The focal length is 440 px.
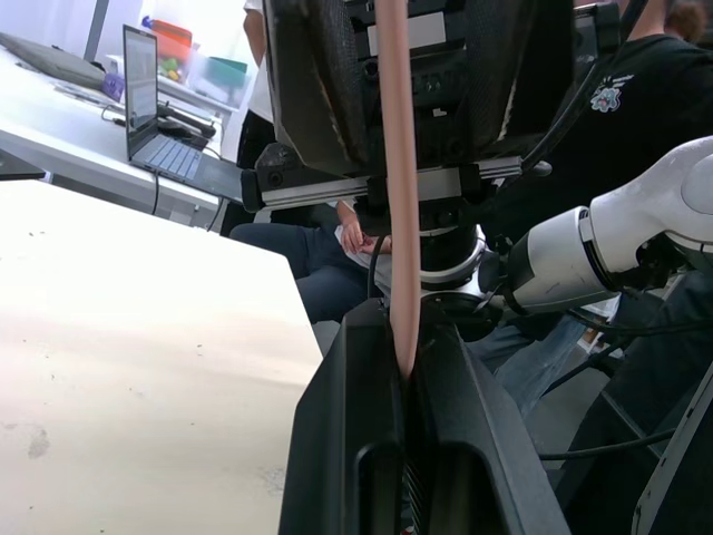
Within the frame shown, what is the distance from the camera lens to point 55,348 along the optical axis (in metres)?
0.309

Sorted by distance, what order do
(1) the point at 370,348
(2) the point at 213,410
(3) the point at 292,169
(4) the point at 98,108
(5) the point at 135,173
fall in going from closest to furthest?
(1) the point at 370,348 → (3) the point at 292,169 → (2) the point at 213,410 → (5) the point at 135,173 → (4) the point at 98,108

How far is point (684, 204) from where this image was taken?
0.230 m

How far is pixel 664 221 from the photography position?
0.240 m

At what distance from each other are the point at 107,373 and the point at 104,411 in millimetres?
38

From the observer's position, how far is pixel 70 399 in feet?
0.908

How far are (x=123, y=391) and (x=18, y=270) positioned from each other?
0.167 m

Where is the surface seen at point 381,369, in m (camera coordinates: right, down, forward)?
(0.004, 0.015, 0.065)

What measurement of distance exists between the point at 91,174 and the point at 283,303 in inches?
18.33

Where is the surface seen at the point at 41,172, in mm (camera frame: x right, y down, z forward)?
(-409, -126, 568)

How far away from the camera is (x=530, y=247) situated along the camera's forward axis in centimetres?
31.4

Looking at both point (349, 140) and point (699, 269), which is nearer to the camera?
point (349, 140)

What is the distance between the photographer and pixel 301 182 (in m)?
0.135

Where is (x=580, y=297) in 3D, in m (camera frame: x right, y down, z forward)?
(0.150, 0.019, 0.290)

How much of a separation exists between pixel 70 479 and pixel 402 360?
0.246 meters

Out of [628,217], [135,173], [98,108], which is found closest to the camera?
[628,217]

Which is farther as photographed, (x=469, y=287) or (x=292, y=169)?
(x=469, y=287)

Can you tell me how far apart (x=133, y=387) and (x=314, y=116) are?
1.002ft

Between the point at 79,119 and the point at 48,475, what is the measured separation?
873 millimetres

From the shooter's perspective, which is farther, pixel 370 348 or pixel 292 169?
pixel 292 169

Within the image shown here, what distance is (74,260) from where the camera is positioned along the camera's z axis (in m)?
0.422

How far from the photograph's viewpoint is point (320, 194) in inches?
5.27

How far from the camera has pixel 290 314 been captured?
1.731ft
